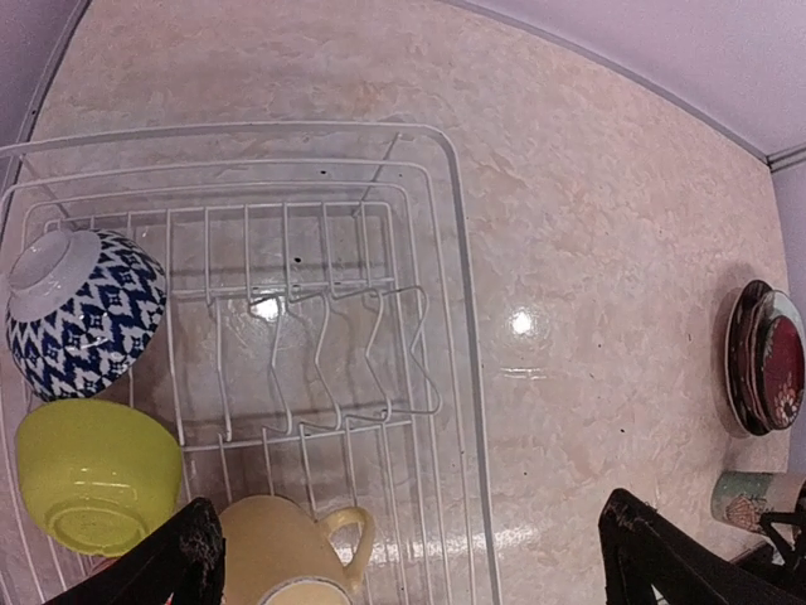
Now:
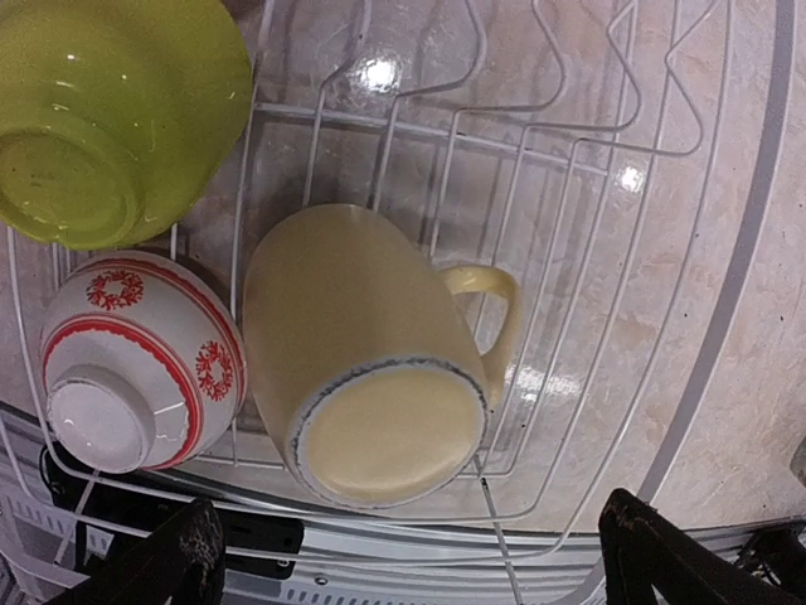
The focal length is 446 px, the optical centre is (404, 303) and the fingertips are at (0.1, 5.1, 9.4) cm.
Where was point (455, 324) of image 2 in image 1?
[326, 555]
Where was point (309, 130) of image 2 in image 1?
[218, 453]
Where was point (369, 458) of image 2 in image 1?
out of view
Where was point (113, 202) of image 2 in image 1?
[130, 531]
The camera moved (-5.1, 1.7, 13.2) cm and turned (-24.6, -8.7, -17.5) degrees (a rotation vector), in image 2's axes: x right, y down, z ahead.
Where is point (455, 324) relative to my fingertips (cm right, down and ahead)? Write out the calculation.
Same point in image 1: (326, 555)
Lens distortion: too large to triangulate
Estimated depth ~ 12.5 cm
Right of the camera = (x - centre x) * depth / focal length = (455 - 404) * 12.5 / 446 = 1.4 cm
Down from the camera = (y - centre y) * depth / focal length = (324 - 303) * 12.5 / 446 = 0.6 cm
Offset = (right, down, depth) - fingertips = (1.4, 0.6, 12.5) - (0.1, 5.1, 9.4) = (1.3, -4.5, 3.1) cm
Is that point where the fingertips would close? no
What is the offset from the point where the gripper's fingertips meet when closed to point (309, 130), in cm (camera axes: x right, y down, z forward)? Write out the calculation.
Same point in image 1: (218, 453)
Lens distortion: too large to triangulate
Estimated depth ~ 19.8 cm
Right of the camera ~ -4.5 cm
Down from the camera ~ -8.2 cm
Offset = (right, down, depth) - fingertips = (-4.5, -8.2, 19.8) - (0.1, 5.1, 9.4) = (-4.6, -13.3, 10.4) cm
Is that point where the fingertips would close? no
